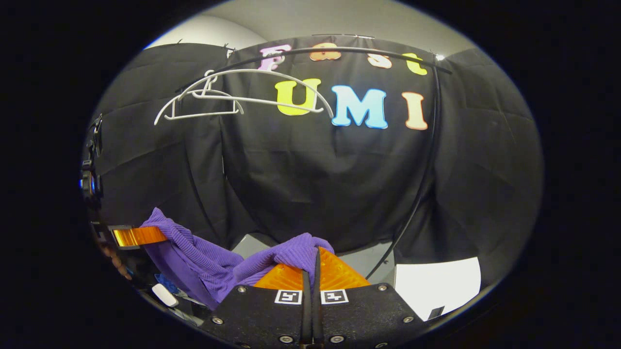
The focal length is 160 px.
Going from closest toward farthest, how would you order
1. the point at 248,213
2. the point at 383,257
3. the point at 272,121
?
the point at 383,257 < the point at 272,121 < the point at 248,213

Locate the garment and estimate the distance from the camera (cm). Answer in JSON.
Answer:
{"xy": [291, 254], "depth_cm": 11.2}

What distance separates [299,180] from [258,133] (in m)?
0.48

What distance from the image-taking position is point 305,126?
94.4 cm

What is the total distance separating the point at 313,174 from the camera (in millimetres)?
977

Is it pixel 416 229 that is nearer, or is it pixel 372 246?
pixel 416 229

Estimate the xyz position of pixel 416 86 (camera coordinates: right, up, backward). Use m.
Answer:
(0.738, 0.736, -0.713)

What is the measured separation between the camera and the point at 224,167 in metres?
1.16

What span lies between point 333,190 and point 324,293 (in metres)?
0.91

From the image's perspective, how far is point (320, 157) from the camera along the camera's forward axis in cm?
95.2

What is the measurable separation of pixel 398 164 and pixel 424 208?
41.8 cm

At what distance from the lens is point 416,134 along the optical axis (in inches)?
32.04

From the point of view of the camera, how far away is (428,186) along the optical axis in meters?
0.84

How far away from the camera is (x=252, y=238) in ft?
3.97

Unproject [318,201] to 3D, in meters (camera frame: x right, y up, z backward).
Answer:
(0.043, -0.175, -1.000)

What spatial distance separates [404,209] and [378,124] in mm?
685

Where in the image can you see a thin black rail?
(339,49)

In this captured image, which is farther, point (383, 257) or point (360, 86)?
point (360, 86)

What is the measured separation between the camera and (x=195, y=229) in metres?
0.84
